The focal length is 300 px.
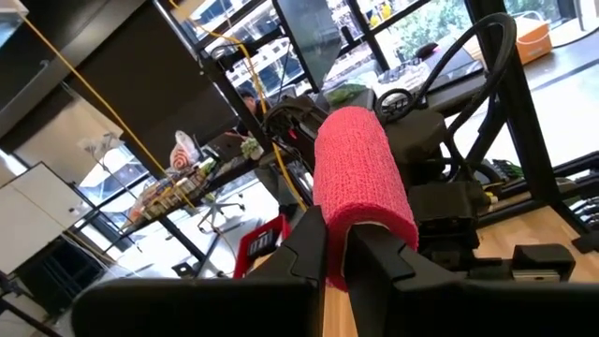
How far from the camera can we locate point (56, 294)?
3.861 m

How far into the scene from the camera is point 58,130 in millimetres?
3779

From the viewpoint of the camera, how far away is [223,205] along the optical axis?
3732 mm

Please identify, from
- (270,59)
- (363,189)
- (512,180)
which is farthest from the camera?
(270,59)

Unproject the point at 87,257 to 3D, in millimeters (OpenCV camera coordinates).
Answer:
(-2997, 1206, 4169)

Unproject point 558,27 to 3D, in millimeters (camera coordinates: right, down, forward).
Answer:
(2198, -1235, 2563)

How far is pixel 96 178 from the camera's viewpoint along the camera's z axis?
158.21 inches

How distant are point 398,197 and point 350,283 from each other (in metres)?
0.031

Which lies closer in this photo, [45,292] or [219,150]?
[219,150]

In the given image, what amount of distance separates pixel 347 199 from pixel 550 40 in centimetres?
329.9

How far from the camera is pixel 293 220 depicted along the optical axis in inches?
113.14

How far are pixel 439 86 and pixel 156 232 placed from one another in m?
4.576

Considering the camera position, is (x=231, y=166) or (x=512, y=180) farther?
(x=231, y=166)

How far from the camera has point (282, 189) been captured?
2985 mm

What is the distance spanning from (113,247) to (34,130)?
1.867 meters

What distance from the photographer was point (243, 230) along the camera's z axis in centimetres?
320.3

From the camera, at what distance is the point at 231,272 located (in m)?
2.673
